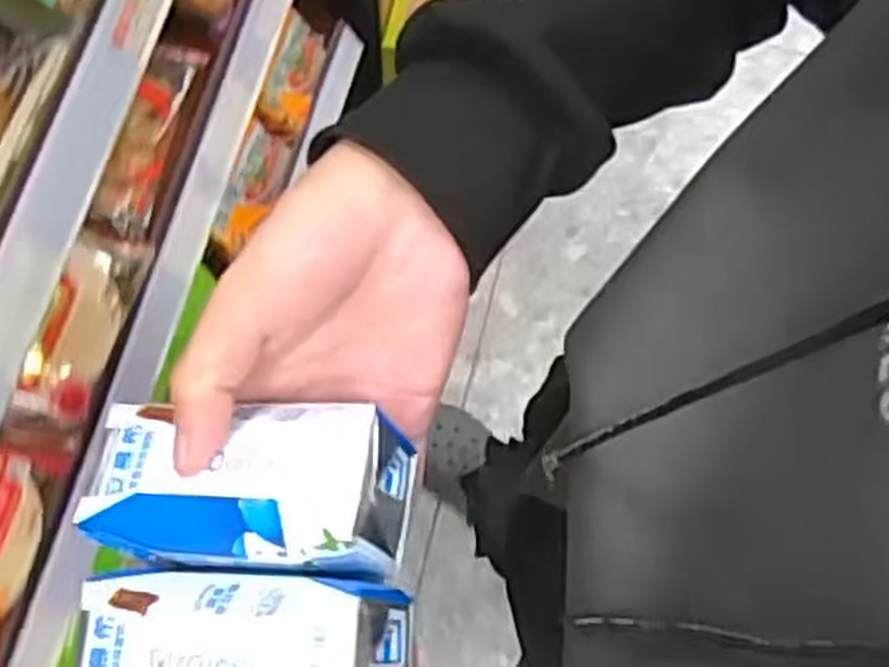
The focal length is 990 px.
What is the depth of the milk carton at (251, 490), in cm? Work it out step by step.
Edge pixels: (97, 469), (415, 495)
True size ≈ 10.3 cm
Size in the image = √((415 - 97)² + (495 - 469)²) = 319 px
Depth = focal length · true size / size in the image = 990 · 10.3 / 319 = 32.0 cm
